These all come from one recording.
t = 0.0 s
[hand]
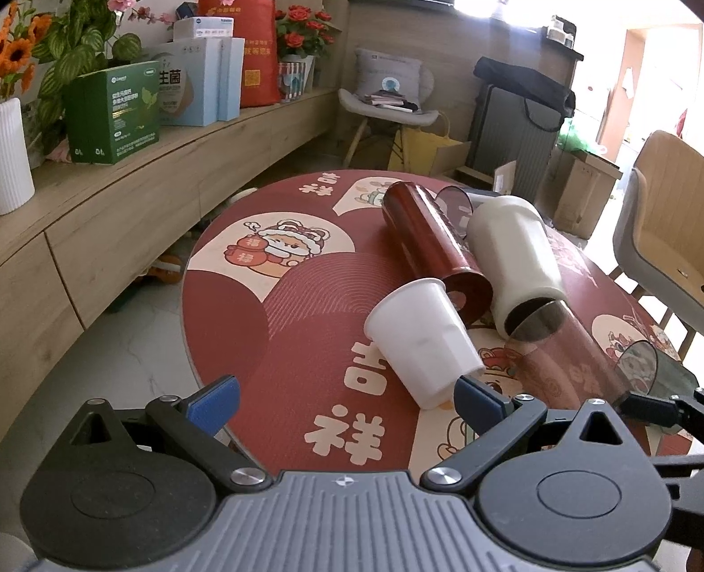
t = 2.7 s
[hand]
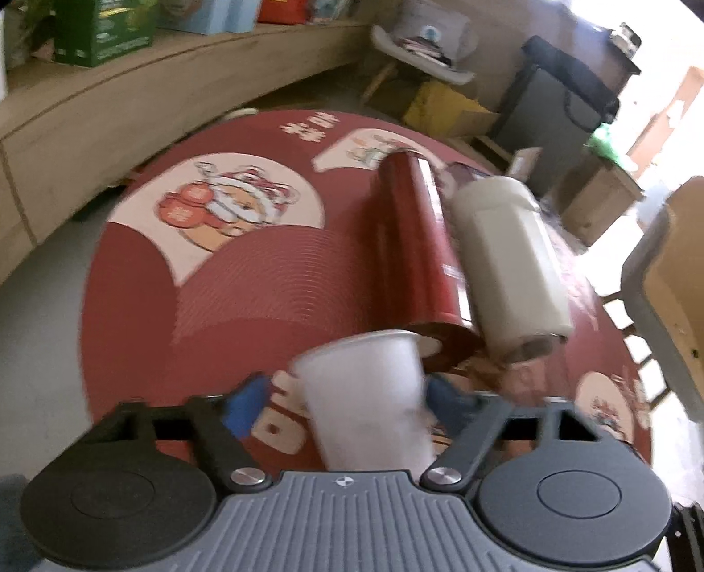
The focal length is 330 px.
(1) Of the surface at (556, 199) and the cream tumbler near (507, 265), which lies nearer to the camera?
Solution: the cream tumbler near (507, 265)
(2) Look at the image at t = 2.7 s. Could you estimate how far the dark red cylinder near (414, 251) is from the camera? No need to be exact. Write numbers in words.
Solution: two hundred millimetres
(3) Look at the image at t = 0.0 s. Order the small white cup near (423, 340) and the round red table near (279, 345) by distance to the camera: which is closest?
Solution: the small white cup
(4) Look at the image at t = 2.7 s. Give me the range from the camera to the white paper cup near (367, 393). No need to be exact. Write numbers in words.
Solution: one hundred thirty-one millimetres
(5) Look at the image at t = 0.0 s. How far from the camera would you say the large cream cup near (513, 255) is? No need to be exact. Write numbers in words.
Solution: two hundred sixty-three millimetres
